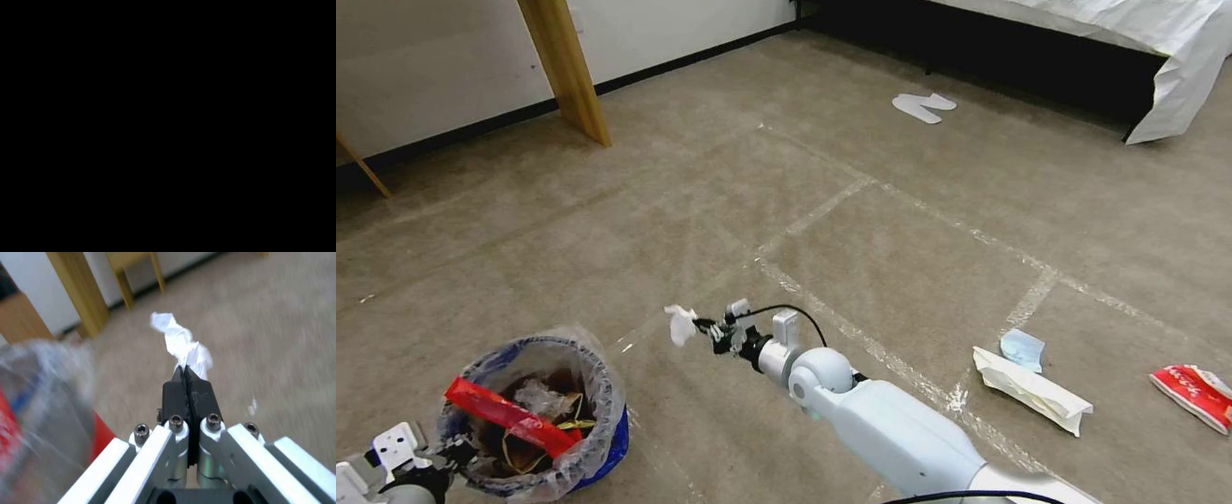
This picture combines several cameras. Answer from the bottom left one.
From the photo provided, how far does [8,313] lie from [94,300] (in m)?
0.589

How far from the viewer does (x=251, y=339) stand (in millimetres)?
681

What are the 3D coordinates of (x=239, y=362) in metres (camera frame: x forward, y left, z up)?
(0.624, -0.260, 0.043)

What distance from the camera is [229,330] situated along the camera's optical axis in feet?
2.587

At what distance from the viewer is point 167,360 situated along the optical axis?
2.705 ft

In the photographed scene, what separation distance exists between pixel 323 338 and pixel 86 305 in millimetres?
1458

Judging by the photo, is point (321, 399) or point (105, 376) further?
point (105, 376)

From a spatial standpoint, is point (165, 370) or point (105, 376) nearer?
point (165, 370)

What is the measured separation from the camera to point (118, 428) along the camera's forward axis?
2.153 feet

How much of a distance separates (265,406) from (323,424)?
0.120 m

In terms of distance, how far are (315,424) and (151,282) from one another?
1581mm

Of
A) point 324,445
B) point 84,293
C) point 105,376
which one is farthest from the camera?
point 84,293

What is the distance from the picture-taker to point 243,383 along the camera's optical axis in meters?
0.555

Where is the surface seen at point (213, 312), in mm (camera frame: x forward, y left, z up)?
(969, -253, 281)

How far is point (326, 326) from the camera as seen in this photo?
56.8 cm

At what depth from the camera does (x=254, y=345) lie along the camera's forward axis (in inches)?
25.64

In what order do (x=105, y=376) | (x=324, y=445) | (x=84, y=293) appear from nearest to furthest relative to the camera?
(x=324, y=445)
(x=105, y=376)
(x=84, y=293)

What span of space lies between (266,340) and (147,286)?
4.279 feet

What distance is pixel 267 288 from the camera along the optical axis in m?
0.896

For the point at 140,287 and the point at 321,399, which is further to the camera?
the point at 140,287

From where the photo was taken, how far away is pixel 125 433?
2.044ft

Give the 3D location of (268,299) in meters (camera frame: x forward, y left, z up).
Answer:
(0.821, -0.486, 0.286)

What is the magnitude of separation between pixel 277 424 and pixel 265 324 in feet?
1.297
